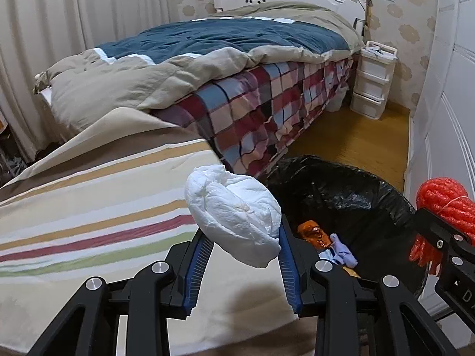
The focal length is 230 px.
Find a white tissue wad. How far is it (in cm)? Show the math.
Position in the image: (233, 209)
Edges: (188, 177), (278, 243)
Span in pixels = √((278 - 188)² + (243 - 177)²) = 112 px
True span ≈ 4.8 cm
Distance from the camera = focal length × true span / span in pixels = 230 × 4.8 / 112 = 9.9 cm
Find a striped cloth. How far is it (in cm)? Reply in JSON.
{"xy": [101, 207], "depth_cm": 21.7}
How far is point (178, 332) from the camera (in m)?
0.13
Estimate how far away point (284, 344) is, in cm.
11.9
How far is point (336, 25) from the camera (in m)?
1.24
